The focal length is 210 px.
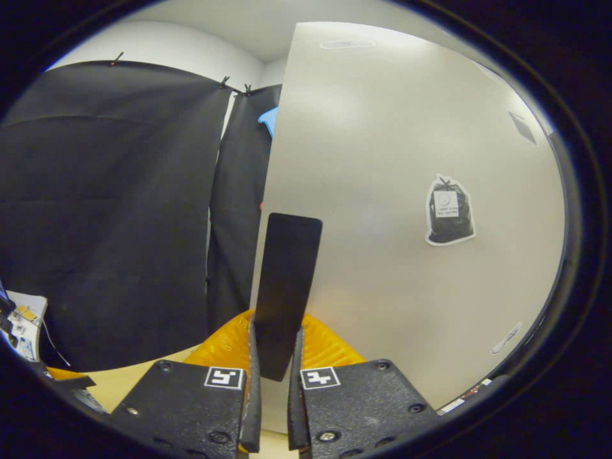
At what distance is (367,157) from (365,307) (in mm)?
119

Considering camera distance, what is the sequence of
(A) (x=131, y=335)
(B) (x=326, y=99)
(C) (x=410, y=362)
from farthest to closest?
1. (A) (x=131, y=335)
2. (B) (x=326, y=99)
3. (C) (x=410, y=362)

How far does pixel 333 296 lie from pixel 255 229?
42.5cm

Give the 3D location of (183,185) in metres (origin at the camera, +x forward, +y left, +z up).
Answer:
(0.459, 0.321, 0.137)

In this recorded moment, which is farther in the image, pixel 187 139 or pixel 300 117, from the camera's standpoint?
pixel 187 139

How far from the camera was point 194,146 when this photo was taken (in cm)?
47.1

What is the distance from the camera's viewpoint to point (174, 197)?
1.442 ft

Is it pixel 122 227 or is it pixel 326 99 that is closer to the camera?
pixel 326 99

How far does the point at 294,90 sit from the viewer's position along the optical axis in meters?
0.151

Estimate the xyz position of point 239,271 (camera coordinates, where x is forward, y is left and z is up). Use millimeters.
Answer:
(501, 172, -126)

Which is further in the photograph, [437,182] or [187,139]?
[187,139]

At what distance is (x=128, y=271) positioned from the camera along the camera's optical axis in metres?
0.331

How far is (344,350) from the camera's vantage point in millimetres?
83

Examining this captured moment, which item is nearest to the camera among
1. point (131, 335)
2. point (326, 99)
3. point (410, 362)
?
point (410, 362)

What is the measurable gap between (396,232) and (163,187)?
0.516 meters

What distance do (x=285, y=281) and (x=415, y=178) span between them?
4.62 inches

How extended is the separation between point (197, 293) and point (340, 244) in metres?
0.511

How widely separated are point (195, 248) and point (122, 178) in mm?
291

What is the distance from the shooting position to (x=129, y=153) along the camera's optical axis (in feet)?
0.984

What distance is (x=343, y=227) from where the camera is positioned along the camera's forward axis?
0.450 ft

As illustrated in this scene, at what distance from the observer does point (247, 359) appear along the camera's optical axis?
0.075 m

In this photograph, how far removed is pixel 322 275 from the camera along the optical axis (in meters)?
0.140

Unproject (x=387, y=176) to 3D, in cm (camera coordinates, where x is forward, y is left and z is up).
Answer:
(12.9, -5.8, 4.1)
